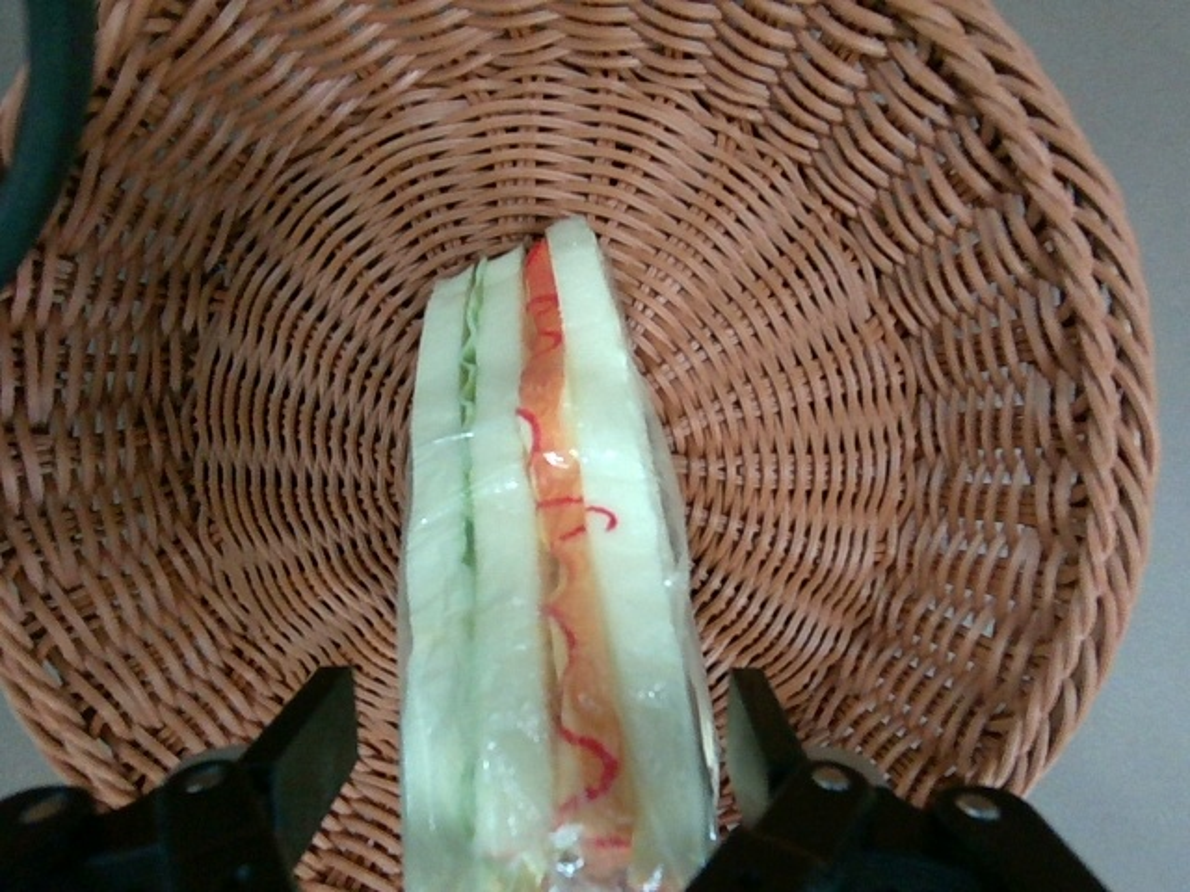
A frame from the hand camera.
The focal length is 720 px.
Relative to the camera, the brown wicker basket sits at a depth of 7.9 in.
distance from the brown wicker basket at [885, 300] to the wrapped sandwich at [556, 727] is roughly 5.9 in
